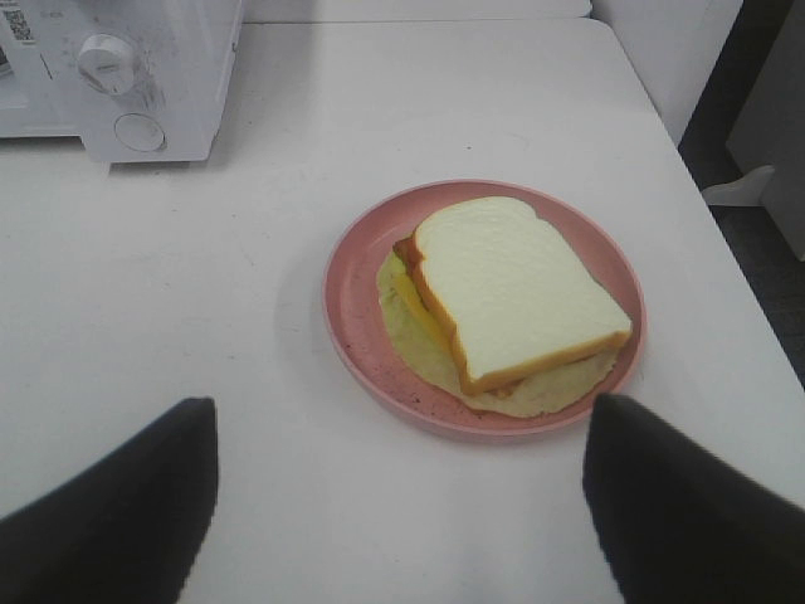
Relative to the end effector, the sandwich at pixel (516,290) falls on the right.
